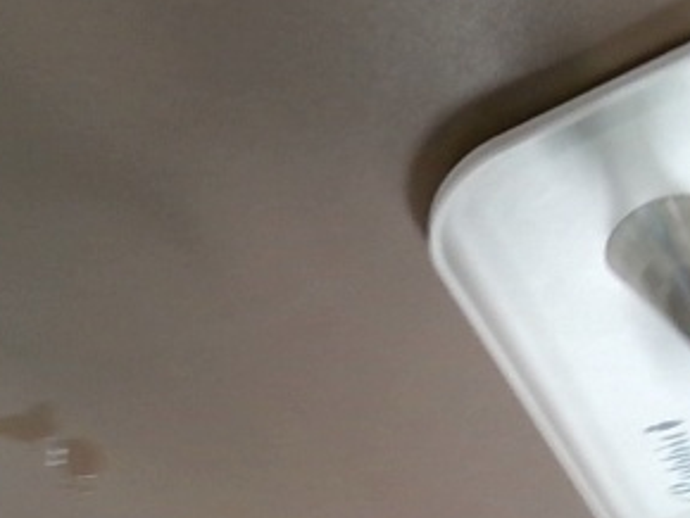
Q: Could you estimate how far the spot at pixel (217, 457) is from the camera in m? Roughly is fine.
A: about 0.36 m
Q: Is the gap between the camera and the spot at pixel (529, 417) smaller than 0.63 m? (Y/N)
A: Y
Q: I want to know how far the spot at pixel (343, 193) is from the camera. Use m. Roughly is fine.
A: about 0.29 m
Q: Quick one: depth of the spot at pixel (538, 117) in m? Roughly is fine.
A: about 0.27 m
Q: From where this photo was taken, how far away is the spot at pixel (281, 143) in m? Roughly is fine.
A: about 0.27 m
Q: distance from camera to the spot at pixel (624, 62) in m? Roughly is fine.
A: about 0.27 m
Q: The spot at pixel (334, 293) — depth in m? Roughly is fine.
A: about 0.31 m
